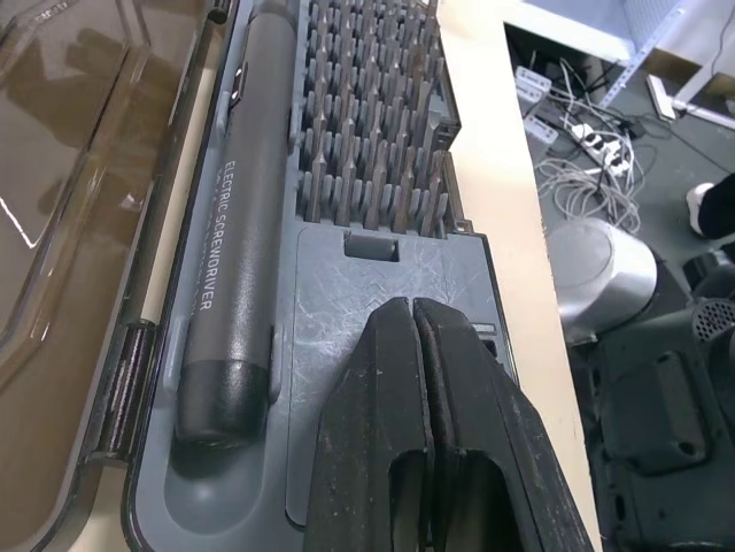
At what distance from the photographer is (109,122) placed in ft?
0.424

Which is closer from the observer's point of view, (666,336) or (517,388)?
(517,388)

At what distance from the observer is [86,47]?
143 mm

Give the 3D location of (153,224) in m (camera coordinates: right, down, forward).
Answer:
(-0.053, -0.014, 0.112)

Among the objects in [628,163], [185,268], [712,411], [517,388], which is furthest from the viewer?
[628,163]

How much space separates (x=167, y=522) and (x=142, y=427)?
1.7 cm

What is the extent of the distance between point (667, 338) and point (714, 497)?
3.12 inches

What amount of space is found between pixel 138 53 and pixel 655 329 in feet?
0.927

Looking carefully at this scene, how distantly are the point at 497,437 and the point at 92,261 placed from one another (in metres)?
0.097

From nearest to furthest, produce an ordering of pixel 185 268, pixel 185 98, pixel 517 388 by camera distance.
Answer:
pixel 517 388, pixel 185 268, pixel 185 98

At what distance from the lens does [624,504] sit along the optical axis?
0.245 metres

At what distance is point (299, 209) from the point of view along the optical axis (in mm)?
118

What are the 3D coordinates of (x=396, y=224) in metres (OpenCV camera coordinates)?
(0.008, -0.015, 0.121)

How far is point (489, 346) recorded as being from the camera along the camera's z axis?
0.108 m

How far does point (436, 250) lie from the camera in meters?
0.117

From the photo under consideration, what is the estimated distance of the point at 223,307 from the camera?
0.087 metres

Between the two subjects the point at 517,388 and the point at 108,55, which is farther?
the point at 108,55

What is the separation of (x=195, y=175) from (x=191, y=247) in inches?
0.91

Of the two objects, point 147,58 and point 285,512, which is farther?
point 147,58

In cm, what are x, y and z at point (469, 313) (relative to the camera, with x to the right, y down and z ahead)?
(2.4, 0.8, 10.9)

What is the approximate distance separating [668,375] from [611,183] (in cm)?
114.2

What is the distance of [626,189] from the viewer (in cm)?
122.8

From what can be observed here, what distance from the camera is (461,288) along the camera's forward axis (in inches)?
4.45
